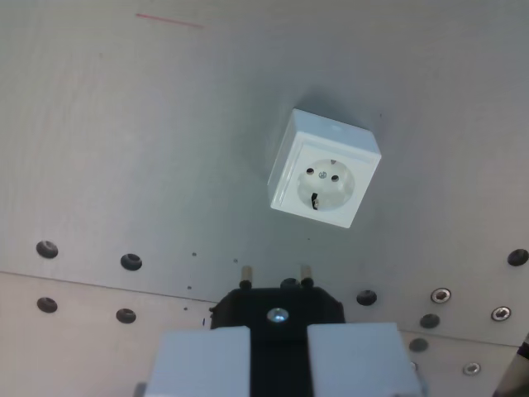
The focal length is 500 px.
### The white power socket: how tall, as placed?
2.1 in

